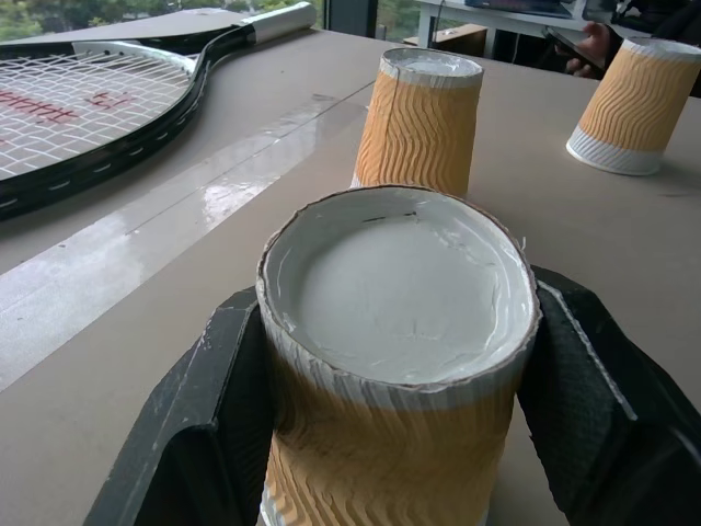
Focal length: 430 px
(1) Distance between the surface at x=138, y=437 and the surface at x=188, y=166 please
Solution: Taking depth into account, the surface at x=138, y=437 and the surface at x=188, y=166 are 25.0cm apart.
(2) How far back from the lens is the surface at x=138, y=437?
Solution: The depth of the surface at x=138, y=437 is 6.0cm.
(3) Is the surface at x=83, y=66 less than 30cm out from the lens? (yes/no)
Solution: no
(4) How far is it from the surface at x=83, y=66 over to the surface at x=381, y=295?
Solution: The estimated distance from the surface at x=381, y=295 to the surface at x=83, y=66 is 43.9cm.
(5) how far away is the surface at x=188, y=166 from the camera in this shot
Solution: The surface at x=188, y=166 has a depth from the camera of 28.1cm.
(6) Report the depth value at the surface at x=9, y=432.
Solution: The distance from the camera to the surface at x=9, y=432 is 13.7cm.
(7) At what distance from the camera does the surface at x=381, y=295 appear?
Solution: Looking through the camera, the surface at x=381, y=295 is about 8.4cm away.
